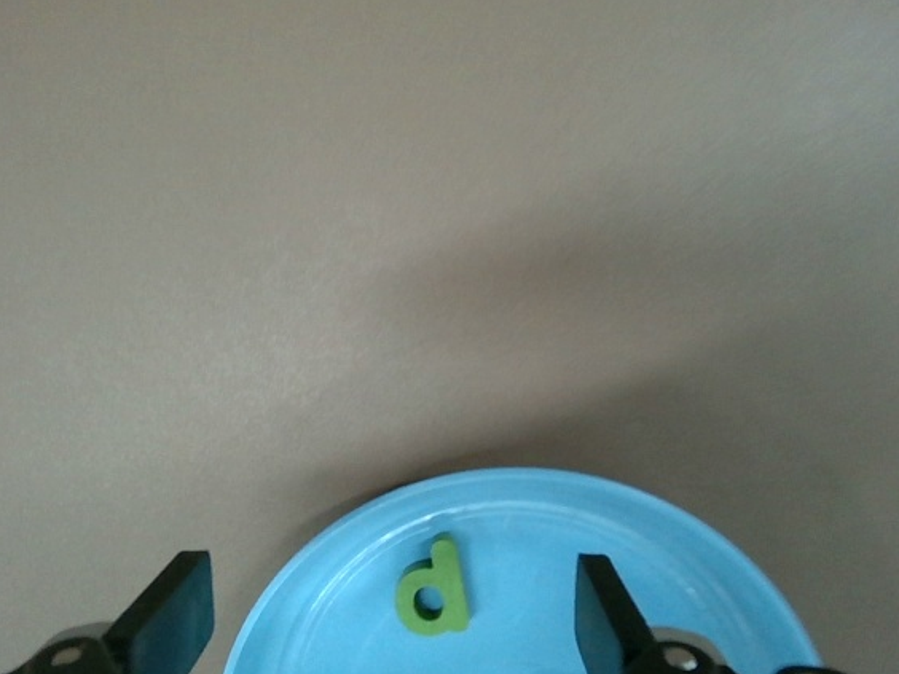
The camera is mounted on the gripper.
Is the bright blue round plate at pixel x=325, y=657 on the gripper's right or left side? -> Left
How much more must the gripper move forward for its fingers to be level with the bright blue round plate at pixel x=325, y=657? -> 2.0 inches
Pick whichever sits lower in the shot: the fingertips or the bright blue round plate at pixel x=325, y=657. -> The bright blue round plate at pixel x=325, y=657
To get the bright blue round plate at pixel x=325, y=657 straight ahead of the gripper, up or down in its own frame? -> Down
